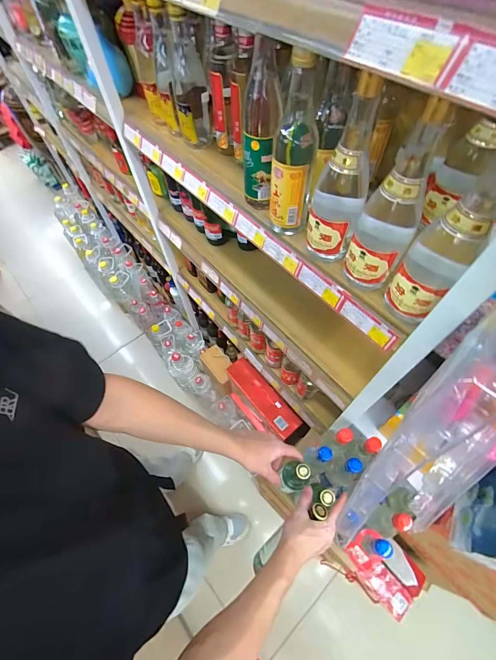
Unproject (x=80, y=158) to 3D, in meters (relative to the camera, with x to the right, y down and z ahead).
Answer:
(-0.875, -0.895, 1.548)

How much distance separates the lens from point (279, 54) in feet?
1.664

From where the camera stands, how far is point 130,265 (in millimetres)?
1802

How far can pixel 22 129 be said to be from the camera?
2.011 meters

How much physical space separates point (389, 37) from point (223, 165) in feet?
1.575

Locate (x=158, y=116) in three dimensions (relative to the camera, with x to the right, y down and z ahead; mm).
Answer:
(-220, -525, 728)

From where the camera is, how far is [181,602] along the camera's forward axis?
56.8 centimetres

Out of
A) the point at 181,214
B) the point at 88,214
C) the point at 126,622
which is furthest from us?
the point at 88,214

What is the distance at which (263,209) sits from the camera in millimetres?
572

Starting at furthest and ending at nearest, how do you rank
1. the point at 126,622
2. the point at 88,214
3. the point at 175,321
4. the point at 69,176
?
the point at 69,176 > the point at 88,214 > the point at 175,321 > the point at 126,622

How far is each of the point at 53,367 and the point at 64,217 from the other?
2146 millimetres

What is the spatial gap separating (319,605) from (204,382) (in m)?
1.181

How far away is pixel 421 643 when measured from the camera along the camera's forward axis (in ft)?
3.871

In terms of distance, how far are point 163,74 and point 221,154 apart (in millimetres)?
257

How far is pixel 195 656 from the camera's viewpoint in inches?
14.23

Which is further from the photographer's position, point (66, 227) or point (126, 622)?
point (66, 227)

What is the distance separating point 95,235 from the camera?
197.4cm

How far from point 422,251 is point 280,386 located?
713 mm

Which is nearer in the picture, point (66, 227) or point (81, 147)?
point (81, 147)

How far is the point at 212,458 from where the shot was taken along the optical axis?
1.562 metres

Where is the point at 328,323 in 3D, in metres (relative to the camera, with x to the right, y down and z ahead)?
(0.205, -0.017, 0.759)

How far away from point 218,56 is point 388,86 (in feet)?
1.035

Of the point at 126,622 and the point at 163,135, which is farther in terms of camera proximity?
the point at 163,135
